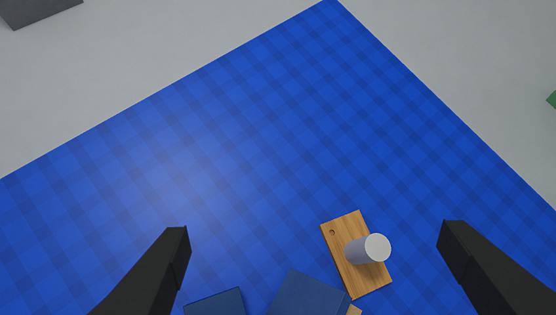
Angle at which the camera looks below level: 67 deg
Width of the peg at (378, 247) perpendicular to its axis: 1 inch
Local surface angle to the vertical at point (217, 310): 90 deg
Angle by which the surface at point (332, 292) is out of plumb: 41 deg
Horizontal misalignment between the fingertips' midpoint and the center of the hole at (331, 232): 4 inches
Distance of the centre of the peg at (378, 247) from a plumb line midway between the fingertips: 5 inches
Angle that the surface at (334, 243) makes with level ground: 0 deg
